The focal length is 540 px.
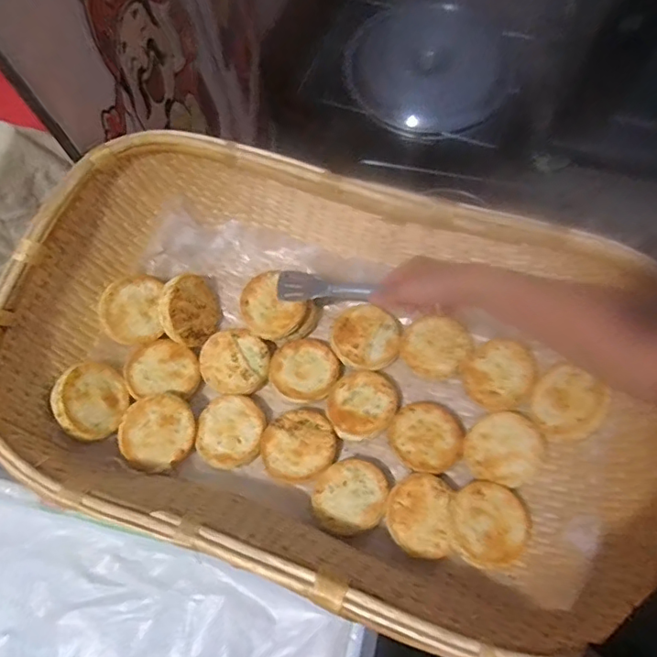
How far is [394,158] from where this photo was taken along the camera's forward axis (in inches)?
84.43

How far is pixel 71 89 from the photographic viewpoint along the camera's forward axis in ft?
2.251

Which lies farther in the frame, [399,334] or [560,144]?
[560,144]

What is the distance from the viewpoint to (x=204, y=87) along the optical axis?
1.124m

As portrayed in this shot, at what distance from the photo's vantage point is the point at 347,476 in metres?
0.713

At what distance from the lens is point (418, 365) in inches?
30.54

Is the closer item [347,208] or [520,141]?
[347,208]

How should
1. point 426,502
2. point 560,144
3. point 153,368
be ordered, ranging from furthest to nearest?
point 560,144 → point 153,368 → point 426,502

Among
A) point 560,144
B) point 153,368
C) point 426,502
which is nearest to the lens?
point 426,502

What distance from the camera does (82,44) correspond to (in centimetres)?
69.6

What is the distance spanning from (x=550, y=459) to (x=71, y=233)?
2.260 feet

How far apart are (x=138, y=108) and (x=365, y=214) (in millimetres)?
398

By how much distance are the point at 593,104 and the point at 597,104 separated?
0.038 meters

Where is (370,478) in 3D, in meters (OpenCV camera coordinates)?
(0.056, 0.196, 0.706)

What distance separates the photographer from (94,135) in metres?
0.727

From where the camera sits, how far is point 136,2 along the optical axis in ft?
2.720

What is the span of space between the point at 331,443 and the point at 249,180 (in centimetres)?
39.4

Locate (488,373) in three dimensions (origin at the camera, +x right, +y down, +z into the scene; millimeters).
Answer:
(221, 62, 738)

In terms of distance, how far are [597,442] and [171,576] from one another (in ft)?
1.856

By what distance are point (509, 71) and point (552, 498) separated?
1.484 m

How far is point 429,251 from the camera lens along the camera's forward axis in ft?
2.531

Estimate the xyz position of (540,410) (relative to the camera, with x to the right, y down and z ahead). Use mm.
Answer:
(279, 107, 703)
